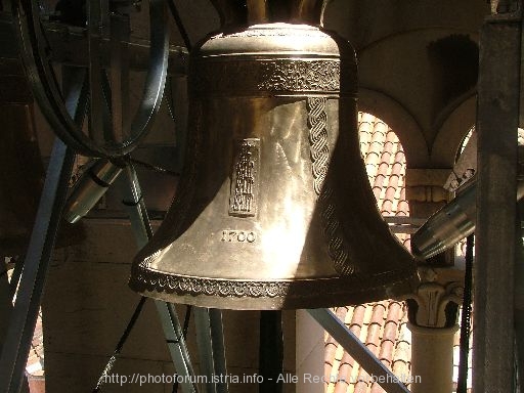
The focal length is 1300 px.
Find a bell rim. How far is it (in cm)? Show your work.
Position in the image: (272, 291)
Edge pixels: (133, 289), (416, 287)
Apparent size = sqrt((416 - 133)^2 + (289 - 287)^2) = 283 px
Real size: about 91.6 cm
Distance = focal length * real size / apparent size = 1300 * 91.6 / 283 = 420.8 cm
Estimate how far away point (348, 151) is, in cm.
460.7
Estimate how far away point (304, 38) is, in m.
4.414
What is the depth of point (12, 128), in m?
5.485
